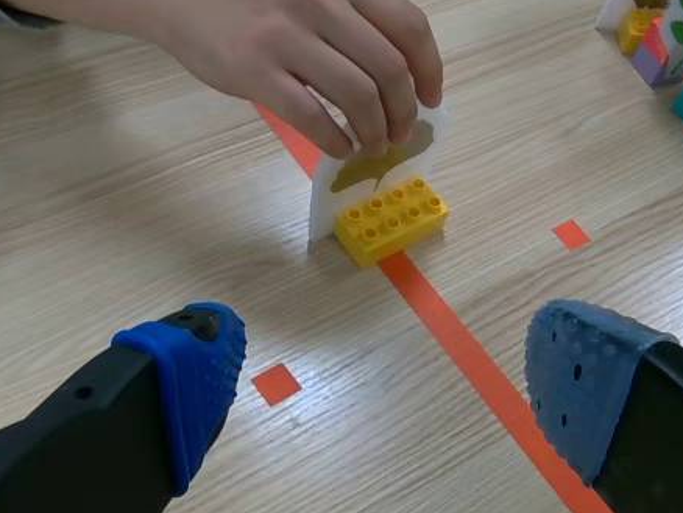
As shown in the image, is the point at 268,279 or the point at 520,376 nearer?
the point at 520,376

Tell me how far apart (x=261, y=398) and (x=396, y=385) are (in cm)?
7.4

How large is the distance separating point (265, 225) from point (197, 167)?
0.069 metres

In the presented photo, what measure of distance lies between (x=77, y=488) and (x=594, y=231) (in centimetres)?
38.9

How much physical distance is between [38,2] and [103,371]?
30.9 cm

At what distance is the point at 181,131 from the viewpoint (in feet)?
1.439

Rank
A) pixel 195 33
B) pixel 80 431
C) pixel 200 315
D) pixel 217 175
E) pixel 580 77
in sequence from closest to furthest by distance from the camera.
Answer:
pixel 80 431, pixel 200 315, pixel 195 33, pixel 217 175, pixel 580 77

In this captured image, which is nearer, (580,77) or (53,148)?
(53,148)

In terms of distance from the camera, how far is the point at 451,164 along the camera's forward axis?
0.439m

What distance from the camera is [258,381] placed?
1.073ft

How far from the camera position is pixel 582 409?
0.108 m

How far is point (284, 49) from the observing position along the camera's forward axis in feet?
0.928

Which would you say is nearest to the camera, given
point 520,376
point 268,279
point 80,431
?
point 80,431

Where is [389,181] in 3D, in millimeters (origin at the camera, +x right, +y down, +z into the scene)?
(29, -45, 380)

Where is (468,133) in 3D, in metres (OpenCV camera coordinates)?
(0.093, -0.090, 0.460)

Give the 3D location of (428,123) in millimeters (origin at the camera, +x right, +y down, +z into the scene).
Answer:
(49, -75, 355)

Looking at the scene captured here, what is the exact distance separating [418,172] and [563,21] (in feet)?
0.892

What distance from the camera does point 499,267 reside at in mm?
386

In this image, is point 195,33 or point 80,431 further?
point 195,33

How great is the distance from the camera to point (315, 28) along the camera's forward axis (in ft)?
0.936

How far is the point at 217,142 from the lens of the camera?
435 mm

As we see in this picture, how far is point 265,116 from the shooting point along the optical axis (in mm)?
455

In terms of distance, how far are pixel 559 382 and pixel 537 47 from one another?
478 millimetres
